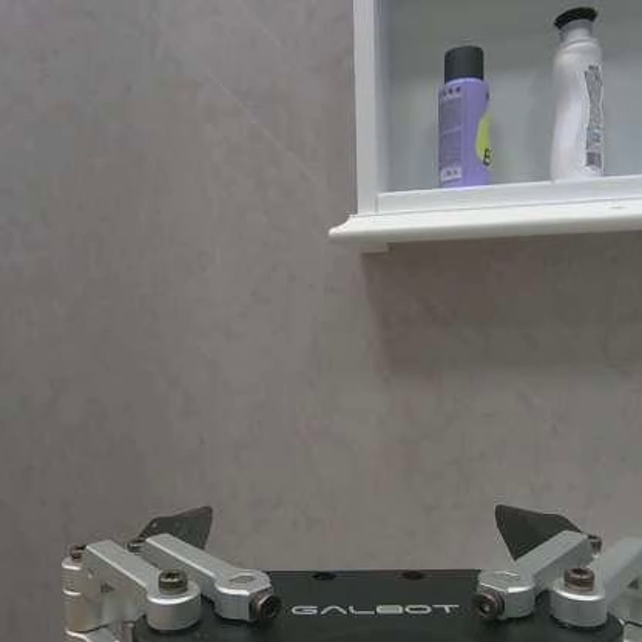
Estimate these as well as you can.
[request] Length of the purple bottle located at column 463, row 145? Reply in plain English.
[reply] Somewhere around 4 inches.
